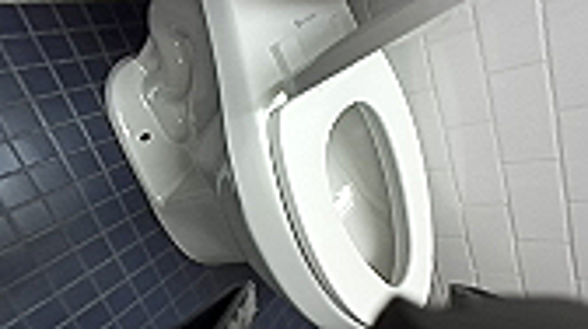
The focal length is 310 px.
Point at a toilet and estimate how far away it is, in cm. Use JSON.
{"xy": [302, 204], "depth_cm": 33.0}
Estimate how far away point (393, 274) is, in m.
0.44
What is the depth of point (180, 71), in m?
0.55
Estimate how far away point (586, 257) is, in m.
0.53
